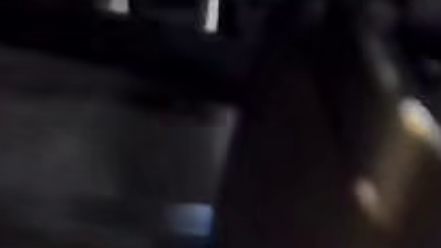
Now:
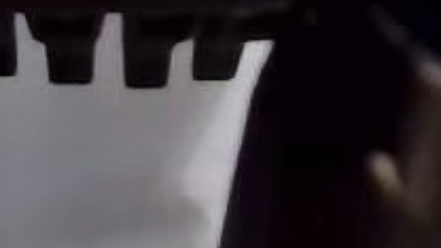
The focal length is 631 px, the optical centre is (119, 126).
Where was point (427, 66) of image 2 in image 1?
on the gripper
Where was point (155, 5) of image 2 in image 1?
on the gripper
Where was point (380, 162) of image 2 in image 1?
on the gripper
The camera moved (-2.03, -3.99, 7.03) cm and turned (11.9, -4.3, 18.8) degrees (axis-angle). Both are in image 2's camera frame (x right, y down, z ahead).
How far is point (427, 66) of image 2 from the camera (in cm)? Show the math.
Match in image 1: it moves with the camera, so can't triangulate
Depth: about 4.7 cm
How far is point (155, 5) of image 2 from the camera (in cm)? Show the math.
Match in image 1: it moves with the camera, so can't triangulate
Depth: about 7.7 cm
